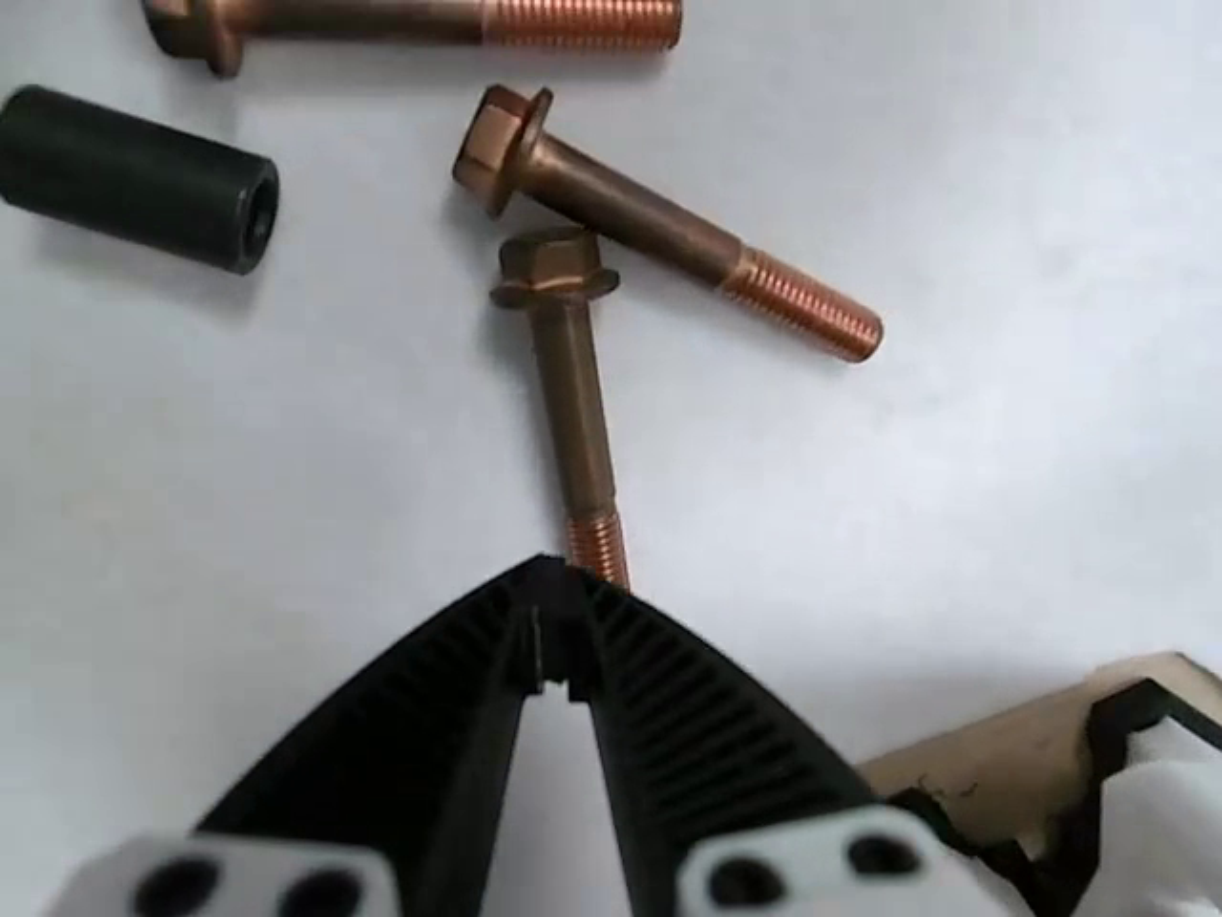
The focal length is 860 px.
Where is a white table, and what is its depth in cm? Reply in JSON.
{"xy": [991, 172], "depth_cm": 14.8}
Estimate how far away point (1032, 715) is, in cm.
17.9
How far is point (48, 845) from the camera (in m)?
0.170
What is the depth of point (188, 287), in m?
0.145
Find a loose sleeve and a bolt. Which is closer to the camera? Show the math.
Loose sleeve: pixel (136, 176), depth ≈ 12.5 cm
Bolt: pixel (571, 413), depth ≈ 14.6 cm
Depths: 12.5 < 14.6
Closer to the camera: loose sleeve
